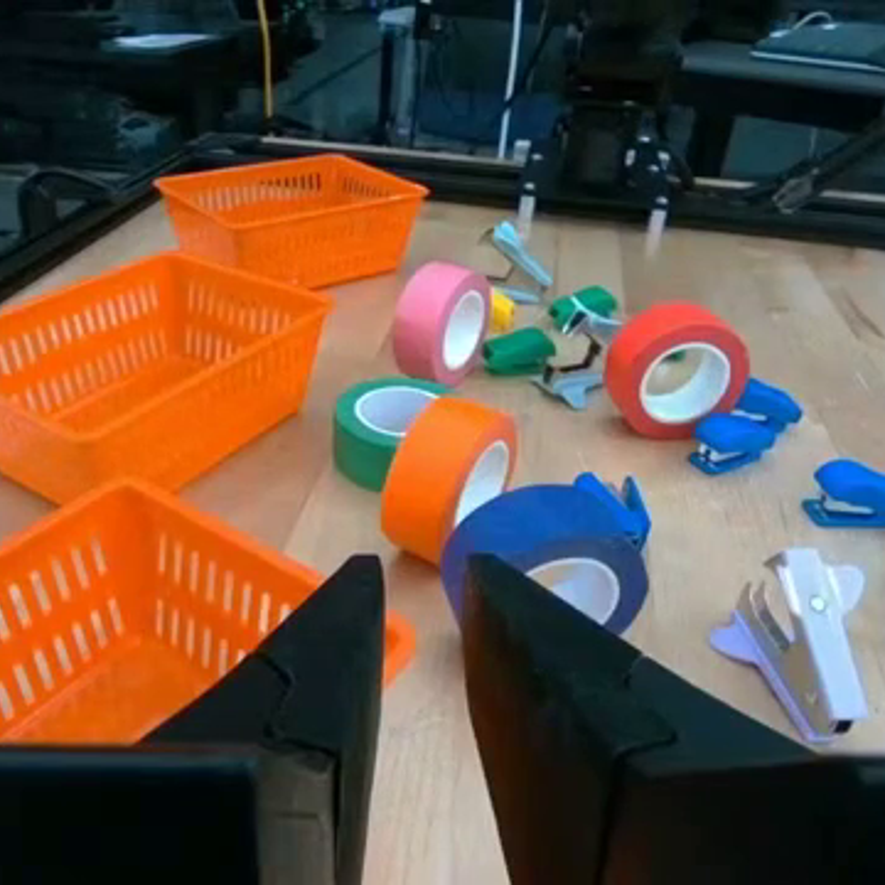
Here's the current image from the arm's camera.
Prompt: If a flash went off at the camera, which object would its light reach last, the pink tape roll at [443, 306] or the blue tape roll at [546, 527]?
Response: the pink tape roll

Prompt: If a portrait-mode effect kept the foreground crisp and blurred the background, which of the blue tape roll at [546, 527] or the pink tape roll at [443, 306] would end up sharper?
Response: the blue tape roll

